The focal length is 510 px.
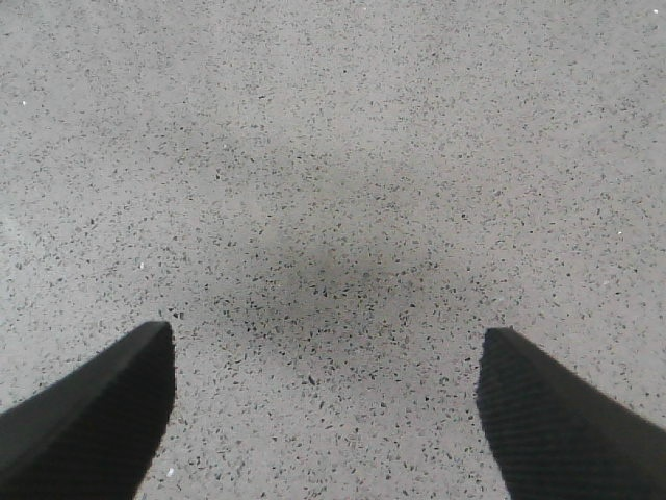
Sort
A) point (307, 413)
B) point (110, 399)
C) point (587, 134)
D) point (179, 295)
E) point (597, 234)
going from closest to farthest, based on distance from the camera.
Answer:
1. point (110, 399)
2. point (307, 413)
3. point (179, 295)
4. point (597, 234)
5. point (587, 134)

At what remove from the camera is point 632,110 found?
36.0 centimetres

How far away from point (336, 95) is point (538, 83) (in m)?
0.145

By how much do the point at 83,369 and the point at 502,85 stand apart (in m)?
0.348

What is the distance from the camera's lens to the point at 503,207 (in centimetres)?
32.6

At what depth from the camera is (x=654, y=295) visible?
0.303m

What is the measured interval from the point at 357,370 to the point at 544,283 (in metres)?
0.123

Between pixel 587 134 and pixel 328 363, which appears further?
pixel 587 134

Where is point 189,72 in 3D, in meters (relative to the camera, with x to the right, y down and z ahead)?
(-0.100, -0.118, 0.368)

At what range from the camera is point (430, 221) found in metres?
0.321

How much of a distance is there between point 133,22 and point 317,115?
6.34 inches

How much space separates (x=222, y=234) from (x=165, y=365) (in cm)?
20.7

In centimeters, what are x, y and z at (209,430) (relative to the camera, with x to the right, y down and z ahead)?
(-6.2, 10.0, 26.8)

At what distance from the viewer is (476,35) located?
1.273ft

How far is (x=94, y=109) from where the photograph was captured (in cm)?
35.3

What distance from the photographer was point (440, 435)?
0.268 metres

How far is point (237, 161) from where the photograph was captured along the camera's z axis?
13.28 inches

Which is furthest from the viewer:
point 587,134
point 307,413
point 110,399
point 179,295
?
point 587,134

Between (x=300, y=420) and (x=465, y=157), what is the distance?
0.196m

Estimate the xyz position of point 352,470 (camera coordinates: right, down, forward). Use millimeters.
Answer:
(11, 117, 260)

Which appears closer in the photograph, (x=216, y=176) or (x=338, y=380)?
(x=338, y=380)

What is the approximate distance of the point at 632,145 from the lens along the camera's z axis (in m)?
0.348

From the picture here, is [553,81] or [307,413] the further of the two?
[553,81]
